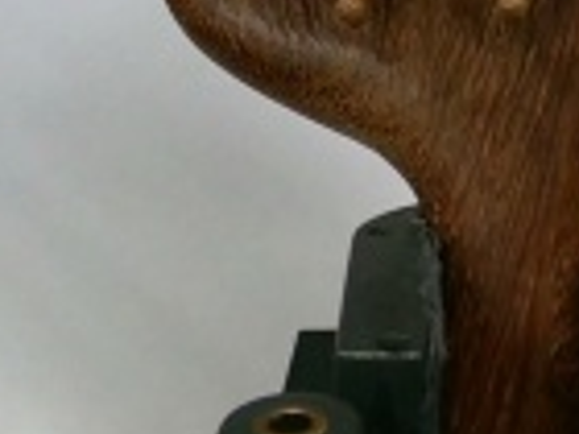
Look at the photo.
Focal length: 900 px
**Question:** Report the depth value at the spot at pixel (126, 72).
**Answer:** Looks like 29.5 centimetres.

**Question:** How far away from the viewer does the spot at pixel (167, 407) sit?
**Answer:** Estimated at 21.2 centimetres.

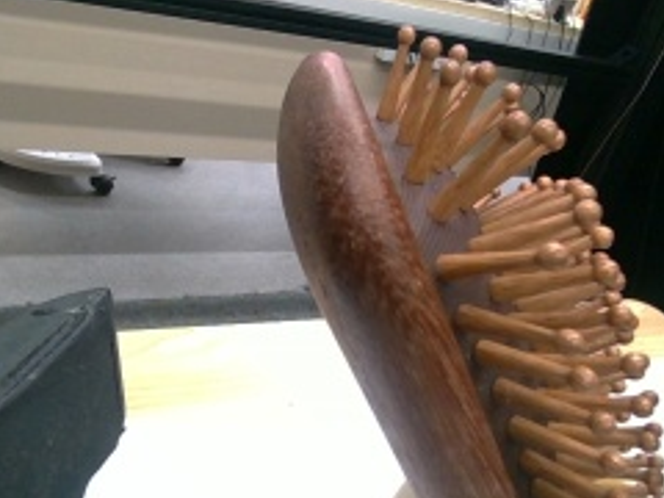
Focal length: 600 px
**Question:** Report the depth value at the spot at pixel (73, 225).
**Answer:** Looks like 159.8 centimetres.

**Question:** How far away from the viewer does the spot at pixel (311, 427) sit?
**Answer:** Estimated at 30.8 centimetres.

